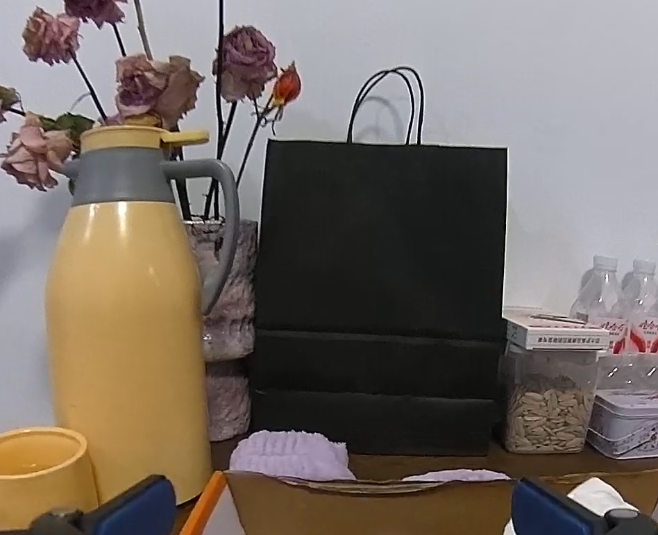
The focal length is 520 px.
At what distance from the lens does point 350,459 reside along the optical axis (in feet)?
1.662

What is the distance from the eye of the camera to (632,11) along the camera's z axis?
0.600 m

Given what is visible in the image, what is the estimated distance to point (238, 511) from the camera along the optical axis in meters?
0.308

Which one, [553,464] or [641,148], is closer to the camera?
[553,464]

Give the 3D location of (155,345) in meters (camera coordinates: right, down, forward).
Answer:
(-0.134, 0.057, 0.381)

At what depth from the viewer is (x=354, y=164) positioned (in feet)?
1.734

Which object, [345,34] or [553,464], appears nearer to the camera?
[553,464]

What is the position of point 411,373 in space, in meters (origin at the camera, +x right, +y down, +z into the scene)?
(0.085, 0.109, 0.520)

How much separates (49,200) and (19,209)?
0.185 ft

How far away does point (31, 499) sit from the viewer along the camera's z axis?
26.9 centimetres

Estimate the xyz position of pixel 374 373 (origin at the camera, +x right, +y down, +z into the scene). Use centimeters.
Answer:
(4.7, 10.9, 52.4)

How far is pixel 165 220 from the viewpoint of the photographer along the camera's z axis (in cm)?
40.4

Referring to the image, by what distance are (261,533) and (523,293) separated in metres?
0.460

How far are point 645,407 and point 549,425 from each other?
4.76 inches

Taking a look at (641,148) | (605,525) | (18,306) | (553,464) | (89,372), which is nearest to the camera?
(605,525)

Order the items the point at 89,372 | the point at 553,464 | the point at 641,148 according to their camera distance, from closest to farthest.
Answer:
the point at 89,372, the point at 553,464, the point at 641,148

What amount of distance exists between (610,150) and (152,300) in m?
0.592

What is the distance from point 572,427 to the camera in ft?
1.662

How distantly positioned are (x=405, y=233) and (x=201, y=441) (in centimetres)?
28.2

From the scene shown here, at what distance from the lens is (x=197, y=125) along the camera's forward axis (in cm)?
63.5

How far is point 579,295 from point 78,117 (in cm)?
64.1

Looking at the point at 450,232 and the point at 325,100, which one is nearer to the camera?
the point at 450,232

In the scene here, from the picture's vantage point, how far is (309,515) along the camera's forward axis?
0.307m
